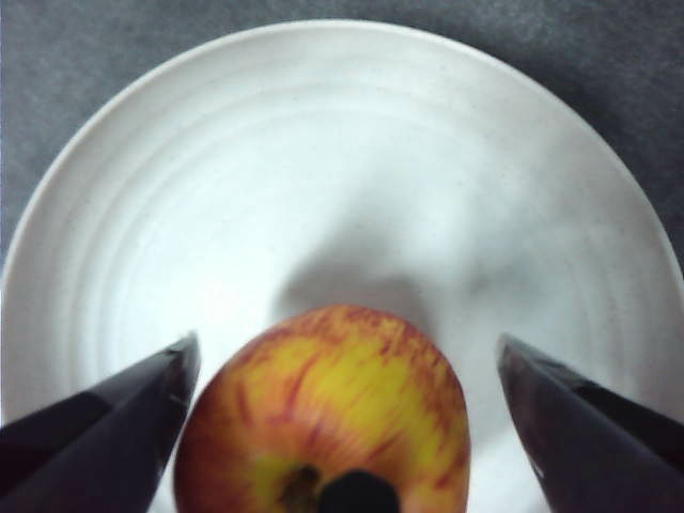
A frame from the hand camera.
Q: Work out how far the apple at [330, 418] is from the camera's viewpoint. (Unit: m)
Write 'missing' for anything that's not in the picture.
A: 0.092 m
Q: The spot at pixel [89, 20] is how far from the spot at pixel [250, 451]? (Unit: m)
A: 0.159 m
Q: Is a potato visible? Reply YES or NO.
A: NO
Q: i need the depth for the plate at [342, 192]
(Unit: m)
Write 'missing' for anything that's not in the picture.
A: 0.159 m
